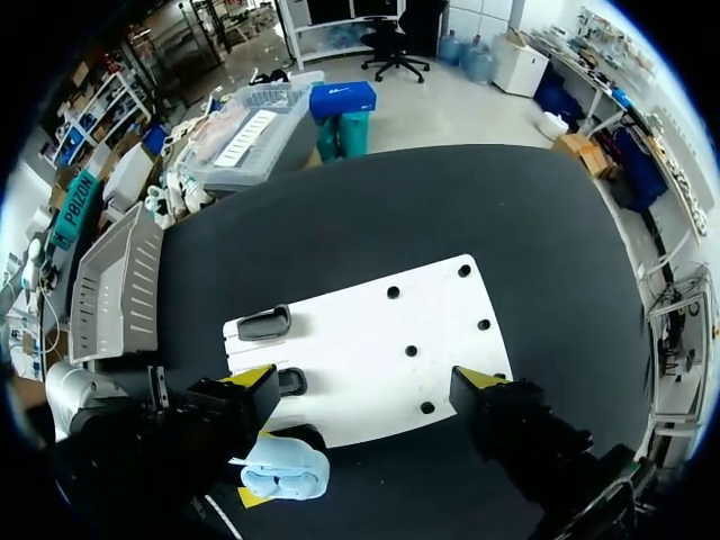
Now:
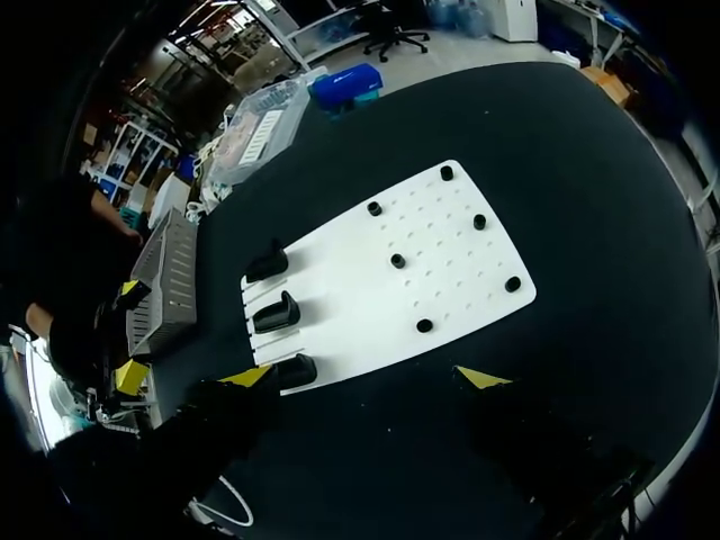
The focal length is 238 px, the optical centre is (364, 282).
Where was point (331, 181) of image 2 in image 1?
[342, 240]
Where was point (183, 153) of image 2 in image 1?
[155, 122]
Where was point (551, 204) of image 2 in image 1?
[537, 309]
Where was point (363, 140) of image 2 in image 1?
[382, 200]
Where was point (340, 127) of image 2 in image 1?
[356, 173]
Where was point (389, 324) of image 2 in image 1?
[395, 403]
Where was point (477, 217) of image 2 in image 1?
[483, 322]
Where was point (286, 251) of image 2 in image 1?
[288, 312]
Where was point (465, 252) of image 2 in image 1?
[467, 349]
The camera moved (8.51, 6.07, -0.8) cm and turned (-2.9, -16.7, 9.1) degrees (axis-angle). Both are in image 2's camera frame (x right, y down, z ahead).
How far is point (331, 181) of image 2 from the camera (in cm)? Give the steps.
Same point in image 1: (342, 240)
Lens distortion: too large to triangulate
Depth by eye ~ 27.2 cm
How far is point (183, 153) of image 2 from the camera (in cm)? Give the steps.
Same point in image 1: (155, 122)
Lens distortion: too large to triangulate
Depth by eye ~ 211.1 cm
